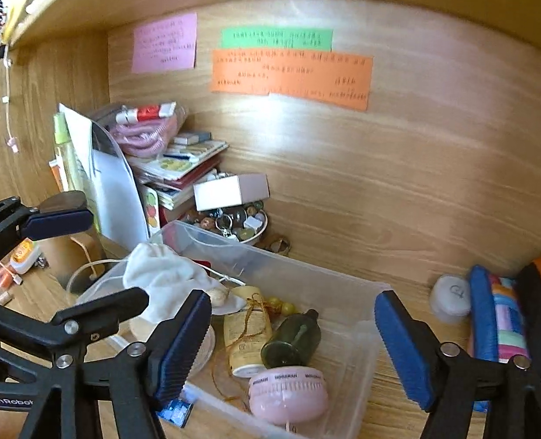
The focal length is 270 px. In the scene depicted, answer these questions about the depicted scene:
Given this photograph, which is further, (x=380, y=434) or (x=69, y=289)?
(x=69, y=289)

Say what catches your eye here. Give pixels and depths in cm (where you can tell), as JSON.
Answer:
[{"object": "white jar", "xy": [451, 297], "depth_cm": 27.3}, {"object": "dark green bottle", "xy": [294, 341], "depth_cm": 20.1}, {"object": "small blue packet", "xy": [176, 411], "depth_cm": 18.7}, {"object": "clear plastic bin", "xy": [353, 378]}, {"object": "pink round fan", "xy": [289, 393], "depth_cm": 15.9}, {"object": "white cloth pouch", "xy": [160, 273], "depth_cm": 22.6}]

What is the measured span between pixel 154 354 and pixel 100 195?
385 mm

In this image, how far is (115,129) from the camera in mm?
335

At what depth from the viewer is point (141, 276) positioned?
0.22 metres

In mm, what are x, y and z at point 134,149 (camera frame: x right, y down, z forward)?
(-182, -93, 318)

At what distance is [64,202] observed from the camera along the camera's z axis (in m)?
0.27

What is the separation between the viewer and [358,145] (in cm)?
29.3

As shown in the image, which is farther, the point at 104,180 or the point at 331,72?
the point at 104,180

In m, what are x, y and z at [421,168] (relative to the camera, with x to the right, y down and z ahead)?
(0.170, -0.060, 0.269)

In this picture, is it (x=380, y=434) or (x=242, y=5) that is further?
(x=242, y=5)

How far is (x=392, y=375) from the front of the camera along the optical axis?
0.22 meters

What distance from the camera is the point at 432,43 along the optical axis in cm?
19.5

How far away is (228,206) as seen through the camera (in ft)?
1.14

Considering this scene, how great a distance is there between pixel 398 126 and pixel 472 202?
0.13 meters

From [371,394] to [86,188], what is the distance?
1.600 feet

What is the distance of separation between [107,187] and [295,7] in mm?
342

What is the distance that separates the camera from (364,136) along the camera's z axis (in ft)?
0.93
